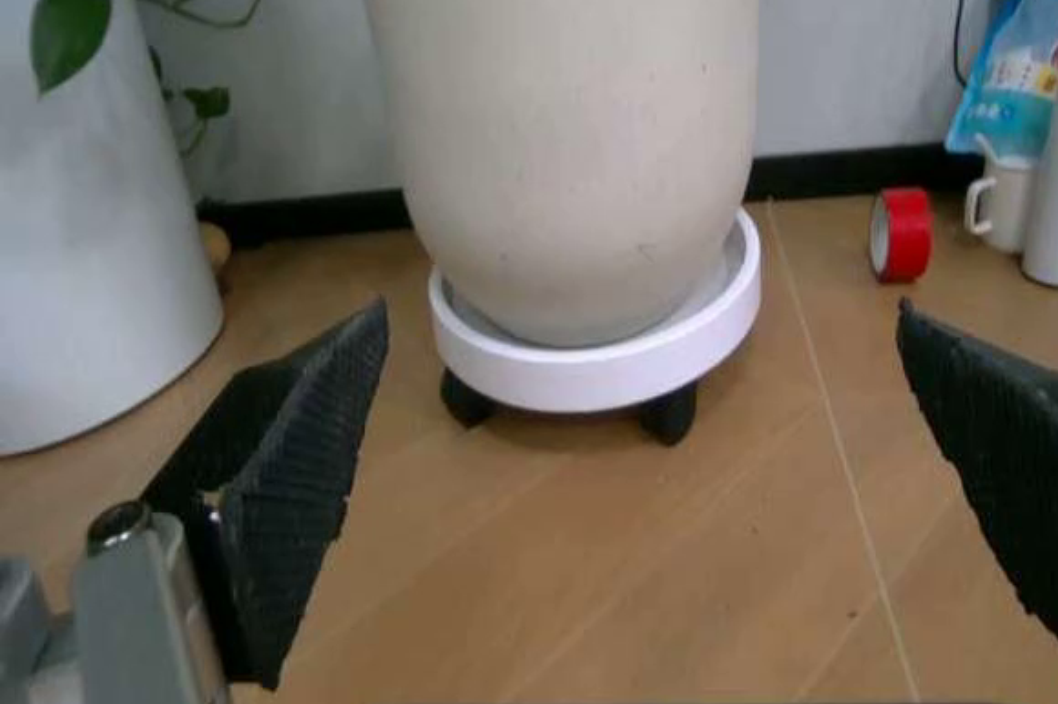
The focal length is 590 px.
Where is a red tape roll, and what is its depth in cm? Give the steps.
Location: (898, 236)
Endpoints: (869, 236), (933, 236)
Apparent span = 933 − 869 = 64 px
Real span ≈ 8.0 cm
Depth = focal length × real span ÷ apparent span = 590 × 8.0 ÷ 64 = 73.8 cm
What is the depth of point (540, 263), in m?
0.524
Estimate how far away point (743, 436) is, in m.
0.614
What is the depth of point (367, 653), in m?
0.484
